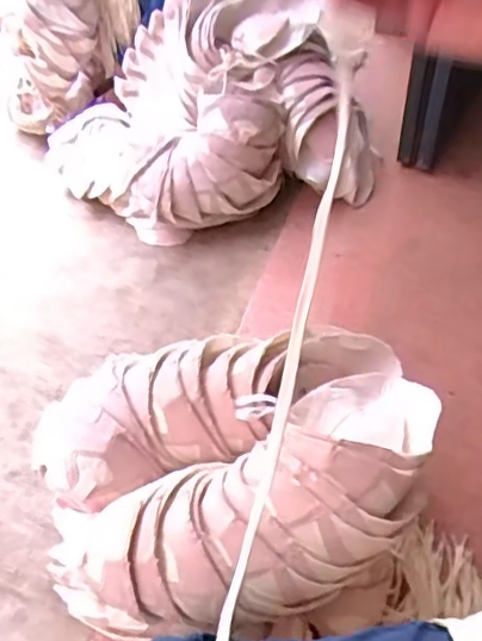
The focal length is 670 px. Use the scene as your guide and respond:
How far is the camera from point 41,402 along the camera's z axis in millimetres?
1177

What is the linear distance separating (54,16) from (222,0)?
0.391m

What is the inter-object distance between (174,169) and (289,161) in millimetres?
243

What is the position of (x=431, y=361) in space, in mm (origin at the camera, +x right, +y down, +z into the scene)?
(333, 72, 1161)

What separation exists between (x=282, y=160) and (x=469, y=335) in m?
0.525

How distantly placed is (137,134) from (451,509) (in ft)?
3.361

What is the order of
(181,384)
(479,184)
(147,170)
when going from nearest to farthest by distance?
(181,384)
(147,170)
(479,184)

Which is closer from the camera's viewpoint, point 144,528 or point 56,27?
point 144,528

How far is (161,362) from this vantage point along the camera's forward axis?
2.705 ft

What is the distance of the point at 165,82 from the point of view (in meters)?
1.402

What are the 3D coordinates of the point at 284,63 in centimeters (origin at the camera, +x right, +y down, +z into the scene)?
(9.1, -53.5, 139.6)

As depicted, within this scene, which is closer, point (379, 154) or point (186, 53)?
point (186, 53)

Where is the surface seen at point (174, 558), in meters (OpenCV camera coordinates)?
(-0.066, 0.236, 0.664)

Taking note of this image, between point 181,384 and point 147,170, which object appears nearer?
point 181,384

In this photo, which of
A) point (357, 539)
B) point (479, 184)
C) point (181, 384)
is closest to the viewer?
point (357, 539)

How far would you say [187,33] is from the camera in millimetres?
1380

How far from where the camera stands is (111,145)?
139.3 centimetres

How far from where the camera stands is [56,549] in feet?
2.925

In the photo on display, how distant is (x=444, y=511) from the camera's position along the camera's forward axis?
0.945 metres

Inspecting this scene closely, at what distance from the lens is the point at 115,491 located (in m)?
0.745

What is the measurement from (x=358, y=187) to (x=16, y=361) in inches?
31.14

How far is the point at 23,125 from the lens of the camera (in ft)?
5.586

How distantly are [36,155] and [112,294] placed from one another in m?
0.604
